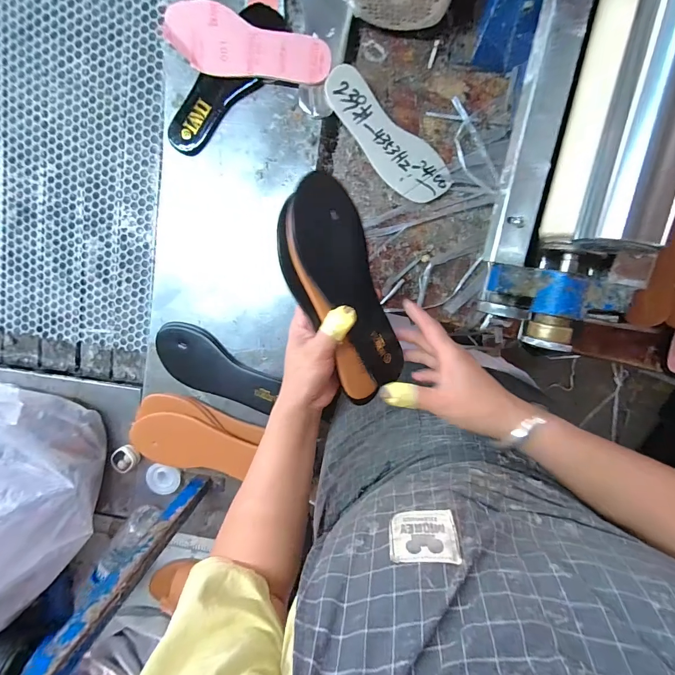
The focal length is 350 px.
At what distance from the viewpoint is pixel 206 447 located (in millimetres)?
576

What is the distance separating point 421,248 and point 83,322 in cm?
58.9

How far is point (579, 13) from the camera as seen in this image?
0.886 feet

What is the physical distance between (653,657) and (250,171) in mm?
615

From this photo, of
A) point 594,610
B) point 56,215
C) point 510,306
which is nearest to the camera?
point 594,610

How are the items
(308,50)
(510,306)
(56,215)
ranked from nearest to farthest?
(510,306) → (308,50) → (56,215)

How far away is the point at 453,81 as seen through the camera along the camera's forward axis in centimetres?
50.7

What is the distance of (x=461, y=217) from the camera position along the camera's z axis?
0.53m

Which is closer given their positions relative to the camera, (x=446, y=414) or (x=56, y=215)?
(x=446, y=414)

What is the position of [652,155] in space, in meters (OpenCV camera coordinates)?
(0.201, -0.117, 0.218)

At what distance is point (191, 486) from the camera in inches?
22.09

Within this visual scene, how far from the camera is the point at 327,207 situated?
0.33 meters

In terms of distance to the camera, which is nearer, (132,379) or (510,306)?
(510,306)

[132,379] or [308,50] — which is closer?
[308,50]

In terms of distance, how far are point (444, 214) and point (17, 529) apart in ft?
2.44

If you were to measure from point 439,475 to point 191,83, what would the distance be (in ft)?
2.01

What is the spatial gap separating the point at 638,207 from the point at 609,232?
0.81 inches

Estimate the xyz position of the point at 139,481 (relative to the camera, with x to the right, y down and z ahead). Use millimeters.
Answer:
(-349, 252, 624)

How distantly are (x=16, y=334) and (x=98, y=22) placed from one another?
1.720 ft

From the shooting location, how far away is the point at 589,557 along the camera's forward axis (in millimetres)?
218

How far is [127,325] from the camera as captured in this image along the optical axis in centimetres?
60.1

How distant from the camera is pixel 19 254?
1.948 feet

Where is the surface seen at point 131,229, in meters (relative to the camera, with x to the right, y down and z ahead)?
(-0.343, -0.180, 0.575)
